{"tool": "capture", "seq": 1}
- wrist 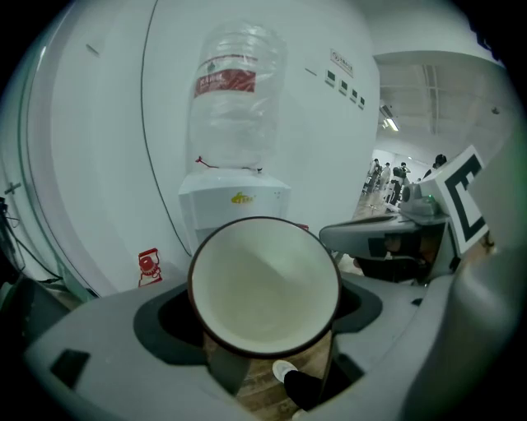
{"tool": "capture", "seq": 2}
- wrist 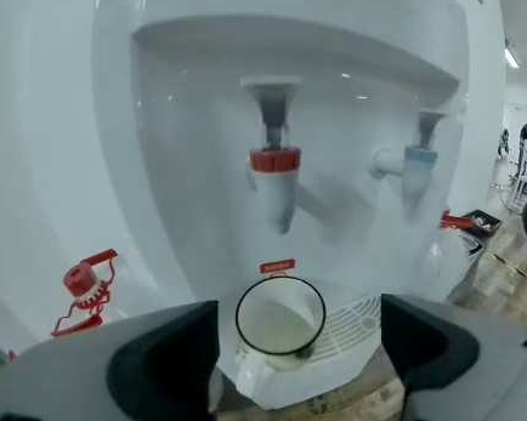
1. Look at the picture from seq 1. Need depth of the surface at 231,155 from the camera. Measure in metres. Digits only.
0.290
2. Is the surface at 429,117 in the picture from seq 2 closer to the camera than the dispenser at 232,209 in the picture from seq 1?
yep
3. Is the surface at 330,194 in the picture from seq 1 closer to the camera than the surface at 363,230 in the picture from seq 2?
nope
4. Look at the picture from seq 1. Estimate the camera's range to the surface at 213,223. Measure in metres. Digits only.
0.288
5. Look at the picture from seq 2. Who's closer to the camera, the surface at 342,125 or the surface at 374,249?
surface at 342,125
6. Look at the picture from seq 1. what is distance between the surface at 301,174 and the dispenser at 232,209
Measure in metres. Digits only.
0.541
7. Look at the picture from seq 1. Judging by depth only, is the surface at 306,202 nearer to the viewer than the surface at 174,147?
nope
